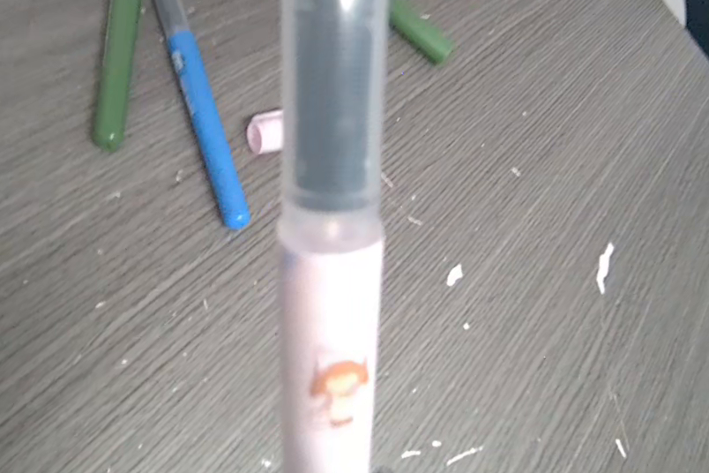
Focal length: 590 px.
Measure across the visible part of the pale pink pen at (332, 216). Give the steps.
Real size ≈ 1.0 cm
Endpoints: (281, 216), (379, 217)
Apparent size = √((379 − 281)² + (217 − 216)²) = 98 px
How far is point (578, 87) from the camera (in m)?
0.40
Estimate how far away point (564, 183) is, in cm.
34.9
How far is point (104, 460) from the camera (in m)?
0.18
